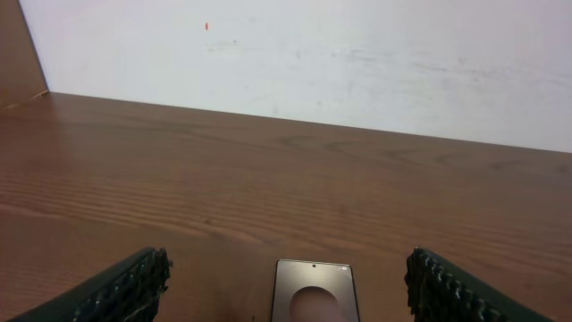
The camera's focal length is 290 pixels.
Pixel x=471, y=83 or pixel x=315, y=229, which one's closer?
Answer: pixel x=315, y=229
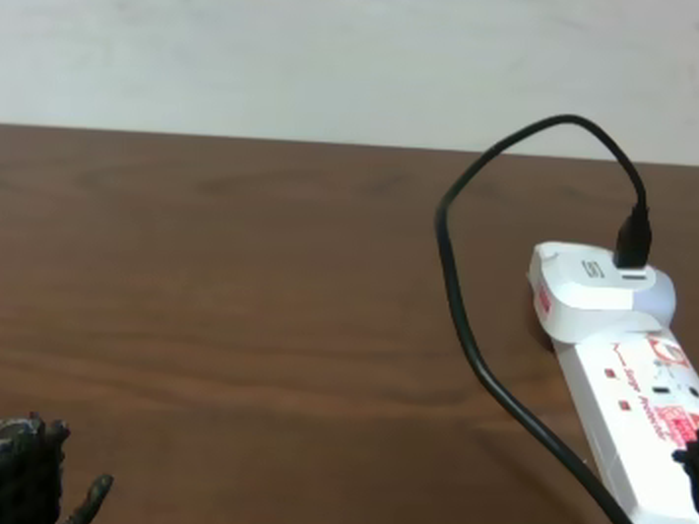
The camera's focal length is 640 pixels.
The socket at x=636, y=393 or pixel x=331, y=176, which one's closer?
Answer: the socket at x=636, y=393
